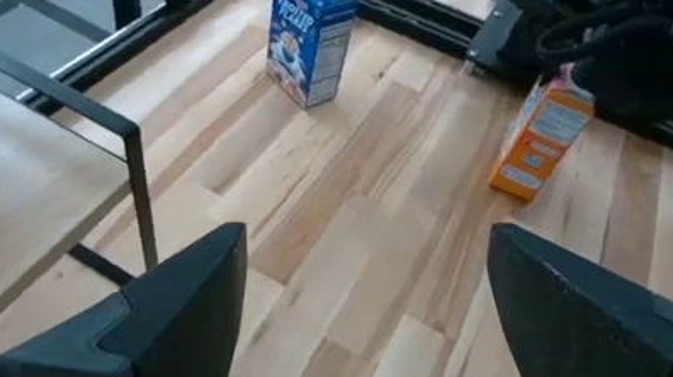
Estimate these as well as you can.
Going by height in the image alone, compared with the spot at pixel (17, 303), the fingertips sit higher.
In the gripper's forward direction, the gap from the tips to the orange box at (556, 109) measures 34 cm.
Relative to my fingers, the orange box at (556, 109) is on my right.
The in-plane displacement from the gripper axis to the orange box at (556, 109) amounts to 18 cm to the right and 6 cm down.
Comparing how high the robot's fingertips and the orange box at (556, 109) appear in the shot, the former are lower.
